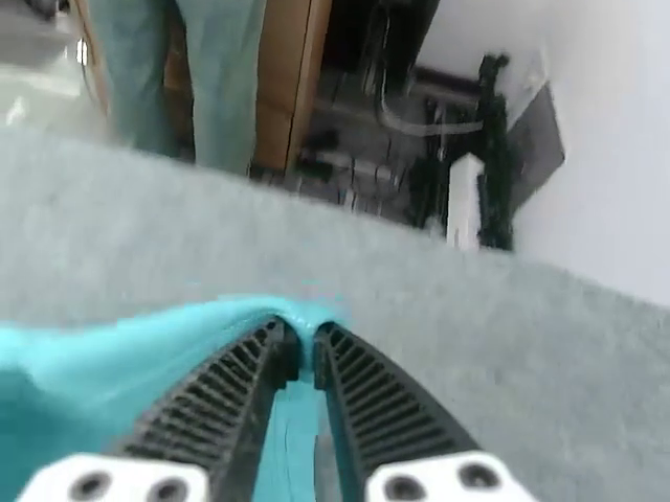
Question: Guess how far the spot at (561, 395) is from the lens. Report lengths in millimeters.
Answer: 345 mm

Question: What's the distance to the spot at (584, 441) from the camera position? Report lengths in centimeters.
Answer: 33.0 cm

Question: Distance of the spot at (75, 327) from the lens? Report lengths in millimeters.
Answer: 304 mm

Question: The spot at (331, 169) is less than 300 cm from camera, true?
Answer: yes

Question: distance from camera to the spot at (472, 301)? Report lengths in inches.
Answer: 14.7 in

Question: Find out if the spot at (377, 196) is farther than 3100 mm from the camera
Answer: no

